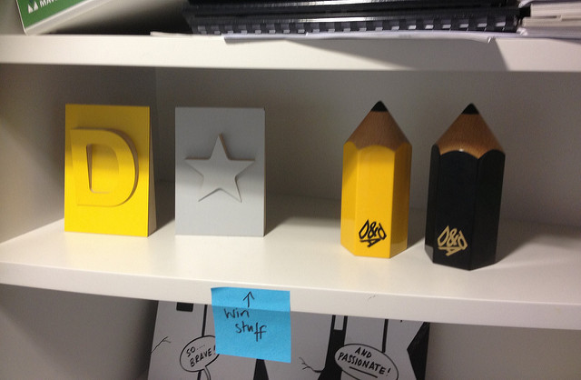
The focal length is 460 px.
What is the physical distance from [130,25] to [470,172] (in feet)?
1.71

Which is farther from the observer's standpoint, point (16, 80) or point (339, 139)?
point (339, 139)

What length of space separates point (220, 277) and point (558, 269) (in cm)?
42

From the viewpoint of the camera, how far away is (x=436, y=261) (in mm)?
582

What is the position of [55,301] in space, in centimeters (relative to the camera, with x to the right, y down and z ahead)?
(-36, 17, 70)

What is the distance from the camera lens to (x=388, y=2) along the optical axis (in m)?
0.46

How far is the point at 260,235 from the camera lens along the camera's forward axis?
0.67 metres

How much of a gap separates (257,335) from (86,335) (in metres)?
0.37

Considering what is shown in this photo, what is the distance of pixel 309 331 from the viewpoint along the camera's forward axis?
33.3 inches

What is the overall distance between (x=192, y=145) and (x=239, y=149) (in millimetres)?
69

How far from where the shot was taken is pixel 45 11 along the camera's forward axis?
21.3 inches

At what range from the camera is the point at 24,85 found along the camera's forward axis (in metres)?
0.62

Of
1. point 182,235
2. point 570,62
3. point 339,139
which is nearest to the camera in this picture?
point 570,62

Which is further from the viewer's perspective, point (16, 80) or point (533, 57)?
point (16, 80)

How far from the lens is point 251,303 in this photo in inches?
21.0

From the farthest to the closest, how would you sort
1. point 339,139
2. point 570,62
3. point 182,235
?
point 339,139, point 182,235, point 570,62

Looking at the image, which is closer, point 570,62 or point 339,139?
point 570,62

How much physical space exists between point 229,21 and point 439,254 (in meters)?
0.38

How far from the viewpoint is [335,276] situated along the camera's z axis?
0.54 m

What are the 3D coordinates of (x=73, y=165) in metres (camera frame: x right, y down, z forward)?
(-0.32, -0.04, 0.67)

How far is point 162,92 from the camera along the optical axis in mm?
914

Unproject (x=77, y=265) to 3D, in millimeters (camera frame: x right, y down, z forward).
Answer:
(-262, 93, 562)

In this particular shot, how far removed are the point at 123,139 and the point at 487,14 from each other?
48cm
